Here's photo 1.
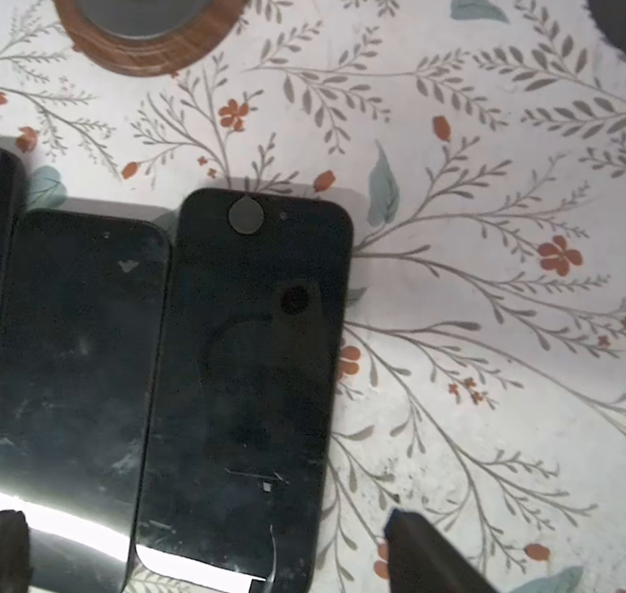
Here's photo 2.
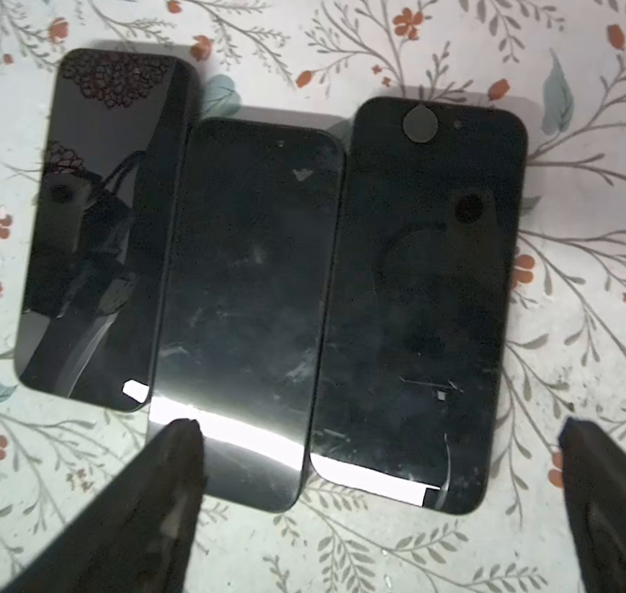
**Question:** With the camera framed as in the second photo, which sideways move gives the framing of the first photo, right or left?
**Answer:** right

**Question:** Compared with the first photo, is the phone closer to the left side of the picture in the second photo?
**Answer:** no

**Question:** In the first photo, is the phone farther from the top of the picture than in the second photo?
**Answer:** yes

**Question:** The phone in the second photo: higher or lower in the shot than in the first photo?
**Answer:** higher

